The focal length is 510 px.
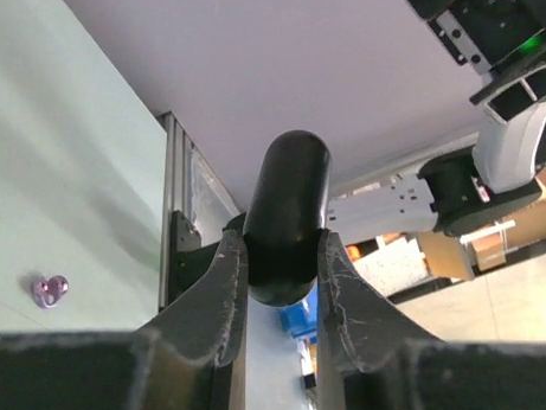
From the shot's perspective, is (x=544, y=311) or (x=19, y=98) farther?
(x=544, y=311)

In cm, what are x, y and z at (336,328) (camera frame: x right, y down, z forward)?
(1.0, 1.9, 8.0)

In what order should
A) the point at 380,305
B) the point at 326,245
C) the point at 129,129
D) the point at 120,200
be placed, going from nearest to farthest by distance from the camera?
the point at 380,305 < the point at 326,245 < the point at 120,200 < the point at 129,129

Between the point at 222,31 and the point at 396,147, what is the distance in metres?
0.419

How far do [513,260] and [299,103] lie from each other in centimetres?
384.7

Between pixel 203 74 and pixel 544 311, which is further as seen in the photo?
pixel 544 311

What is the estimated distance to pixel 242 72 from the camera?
2.710 ft

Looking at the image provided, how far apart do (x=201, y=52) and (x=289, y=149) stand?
26.57 inches

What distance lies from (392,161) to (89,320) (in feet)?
2.305

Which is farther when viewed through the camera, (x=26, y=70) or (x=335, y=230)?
(x=335, y=230)

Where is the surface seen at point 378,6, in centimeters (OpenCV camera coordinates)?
(16.3, -30.7, 76.5)

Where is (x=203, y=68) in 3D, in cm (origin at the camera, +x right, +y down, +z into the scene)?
(-11.1, -21.9, 81.1)

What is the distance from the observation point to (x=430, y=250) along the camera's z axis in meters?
1.231

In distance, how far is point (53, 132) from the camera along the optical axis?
529 millimetres

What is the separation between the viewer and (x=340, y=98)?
0.887 m

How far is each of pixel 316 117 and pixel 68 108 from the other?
0.461m

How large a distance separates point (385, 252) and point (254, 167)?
315.4 cm

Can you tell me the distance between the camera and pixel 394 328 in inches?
3.11

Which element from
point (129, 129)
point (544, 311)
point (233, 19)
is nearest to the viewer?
point (129, 129)

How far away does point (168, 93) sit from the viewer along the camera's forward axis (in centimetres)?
83.8

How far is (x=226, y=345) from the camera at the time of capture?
7.2cm

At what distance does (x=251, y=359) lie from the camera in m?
0.093

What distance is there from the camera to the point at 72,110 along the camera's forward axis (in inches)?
22.85
